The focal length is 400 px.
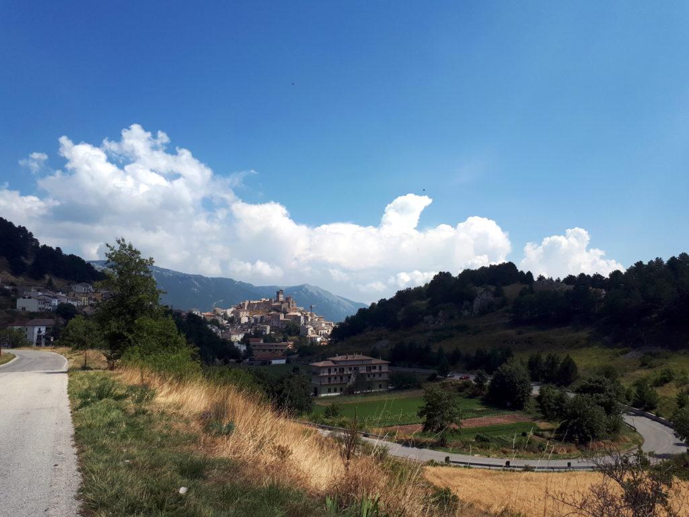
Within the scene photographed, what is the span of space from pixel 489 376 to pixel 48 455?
7559 cm

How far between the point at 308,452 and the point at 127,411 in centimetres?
422

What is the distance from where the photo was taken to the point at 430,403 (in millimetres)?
39312

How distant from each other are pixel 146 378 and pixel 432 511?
1057cm

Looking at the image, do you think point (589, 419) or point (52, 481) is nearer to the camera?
point (52, 481)

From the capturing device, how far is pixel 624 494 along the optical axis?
344 cm

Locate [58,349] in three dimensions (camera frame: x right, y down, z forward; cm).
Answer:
(-3015, 953, 4266)

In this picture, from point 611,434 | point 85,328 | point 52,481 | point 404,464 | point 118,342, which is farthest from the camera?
point 611,434

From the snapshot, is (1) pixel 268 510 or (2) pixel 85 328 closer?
(1) pixel 268 510

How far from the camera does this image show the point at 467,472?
24.8 m

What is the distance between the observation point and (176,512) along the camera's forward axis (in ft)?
11.4

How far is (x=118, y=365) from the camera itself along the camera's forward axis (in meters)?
19.3

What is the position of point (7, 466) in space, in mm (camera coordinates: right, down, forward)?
(-3930, 2430, 4727)

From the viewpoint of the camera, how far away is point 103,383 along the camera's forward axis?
12180 millimetres

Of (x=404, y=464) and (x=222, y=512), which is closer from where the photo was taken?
(x=222, y=512)

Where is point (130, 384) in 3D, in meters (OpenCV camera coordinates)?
(-6.18, 3.64, 11.69)

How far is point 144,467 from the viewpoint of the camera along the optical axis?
4531 millimetres

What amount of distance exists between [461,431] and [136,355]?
35445 millimetres

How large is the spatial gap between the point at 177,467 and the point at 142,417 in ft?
10.9

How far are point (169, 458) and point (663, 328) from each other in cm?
9336

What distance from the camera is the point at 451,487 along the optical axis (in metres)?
16.3

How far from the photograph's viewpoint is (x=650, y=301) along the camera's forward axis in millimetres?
79125

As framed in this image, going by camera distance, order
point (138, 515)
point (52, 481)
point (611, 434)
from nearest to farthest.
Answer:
1. point (138, 515)
2. point (52, 481)
3. point (611, 434)
